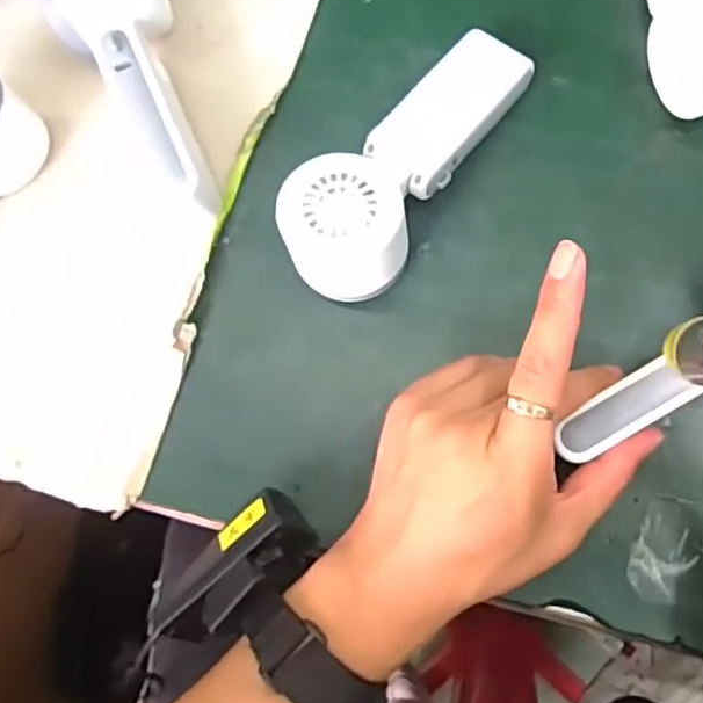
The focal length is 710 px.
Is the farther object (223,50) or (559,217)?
(223,50)

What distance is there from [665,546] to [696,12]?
0.891ft

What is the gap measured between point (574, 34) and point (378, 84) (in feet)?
0.382

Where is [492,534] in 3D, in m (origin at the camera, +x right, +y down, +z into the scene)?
(0.057, 0.071, 0.271)

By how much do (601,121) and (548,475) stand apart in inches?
8.28

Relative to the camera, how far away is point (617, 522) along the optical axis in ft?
1.061

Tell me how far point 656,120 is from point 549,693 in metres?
0.659

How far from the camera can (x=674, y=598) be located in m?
0.310

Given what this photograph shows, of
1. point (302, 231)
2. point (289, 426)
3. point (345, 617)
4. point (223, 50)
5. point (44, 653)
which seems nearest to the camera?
point (345, 617)

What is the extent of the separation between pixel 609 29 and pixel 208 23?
0.231 meters

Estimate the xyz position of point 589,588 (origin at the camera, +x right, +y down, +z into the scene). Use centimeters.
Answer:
(11.4, 11.1, 32.0)

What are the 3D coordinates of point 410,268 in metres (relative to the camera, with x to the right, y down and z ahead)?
(0.034, -0.044, 0.371)

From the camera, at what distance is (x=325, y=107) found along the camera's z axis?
0.405 m

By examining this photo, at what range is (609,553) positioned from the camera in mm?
321

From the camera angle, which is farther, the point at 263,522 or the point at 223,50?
the point at 223,50

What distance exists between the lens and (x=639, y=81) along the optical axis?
14.39 inches

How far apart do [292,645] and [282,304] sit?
0.545ft

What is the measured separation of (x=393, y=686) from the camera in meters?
0.879

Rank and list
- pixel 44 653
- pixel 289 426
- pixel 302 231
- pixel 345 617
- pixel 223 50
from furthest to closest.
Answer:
pixel 44 653
pixel 223 50
pixel 289 426
pixel 302 231
pixel 345 617

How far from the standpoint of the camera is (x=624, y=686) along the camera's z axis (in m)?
0.546

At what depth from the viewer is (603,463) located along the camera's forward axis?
0.295m

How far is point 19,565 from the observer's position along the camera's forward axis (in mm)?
940
